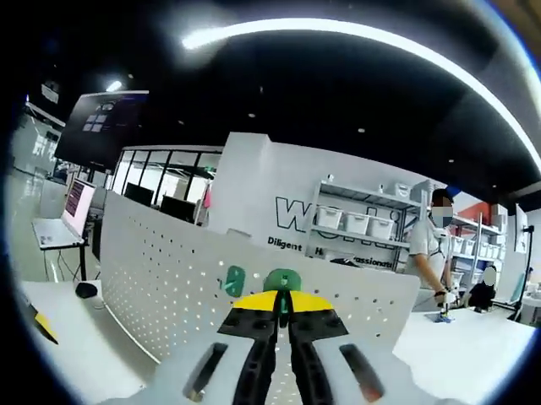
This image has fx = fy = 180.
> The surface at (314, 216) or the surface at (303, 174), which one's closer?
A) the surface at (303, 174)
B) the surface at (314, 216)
B
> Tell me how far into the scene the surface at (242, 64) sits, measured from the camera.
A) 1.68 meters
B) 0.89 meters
A
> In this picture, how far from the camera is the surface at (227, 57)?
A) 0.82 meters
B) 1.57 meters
B
